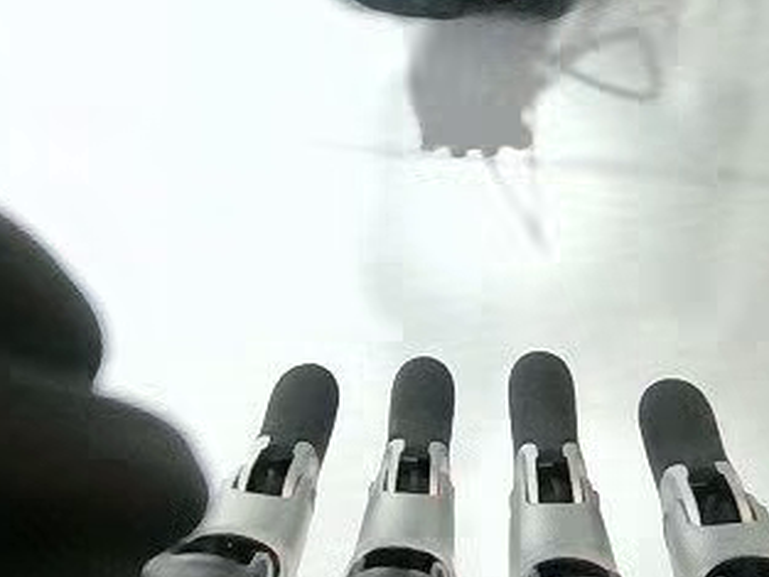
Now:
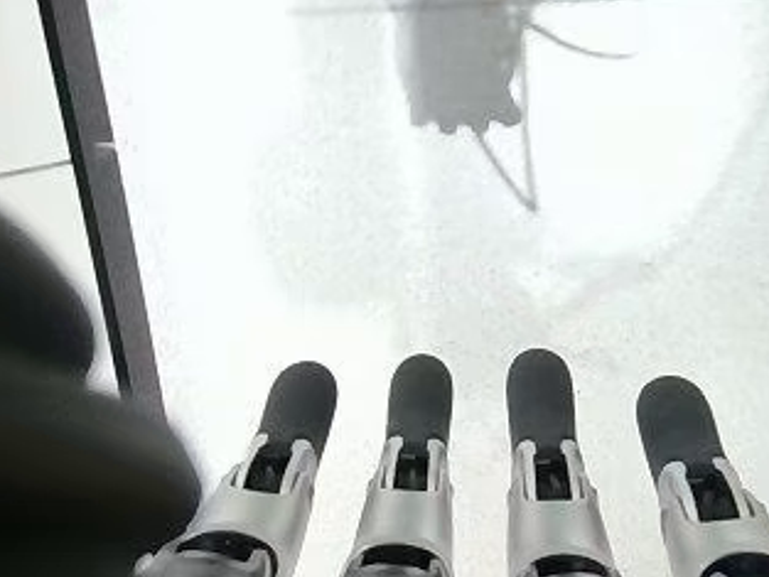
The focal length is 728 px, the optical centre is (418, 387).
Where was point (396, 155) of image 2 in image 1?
[124, 245]
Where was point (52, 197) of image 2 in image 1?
out of view
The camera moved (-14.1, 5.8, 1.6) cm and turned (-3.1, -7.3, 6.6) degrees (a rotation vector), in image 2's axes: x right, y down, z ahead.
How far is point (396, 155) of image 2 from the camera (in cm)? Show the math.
Same point in image 1: (124, 245)
Lens distortion: small
With the camera's turn undone = (124, 245) rotated by (3.1, 7.3, -6.6) degrees = (209, 239)
Parallax in x = 209 - 396 = -187 px
Pixels from centre = 209 - 418 = -209 px
Depth = (focal length * move right - pixels from centre * move ahead) / parallax = (728 * (-14.1) - (-209) * 1.6) / (-187) = (-10264.8 - (-334.4)) / (-187) = -9930.4 / (-187) = 53.1 cm
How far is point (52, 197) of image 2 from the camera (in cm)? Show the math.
Same point in image 1: out of view, so can't triangulate
Estimated depth ~ 51.0 cm
